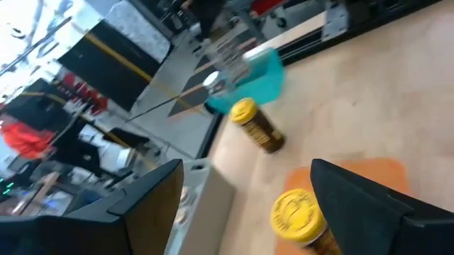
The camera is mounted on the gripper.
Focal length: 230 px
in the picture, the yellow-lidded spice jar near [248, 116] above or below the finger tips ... above
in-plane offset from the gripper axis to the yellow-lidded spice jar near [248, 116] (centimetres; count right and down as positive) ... (2.1, 5.2)
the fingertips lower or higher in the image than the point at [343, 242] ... higher
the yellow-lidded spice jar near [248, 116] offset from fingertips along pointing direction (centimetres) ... 26.1
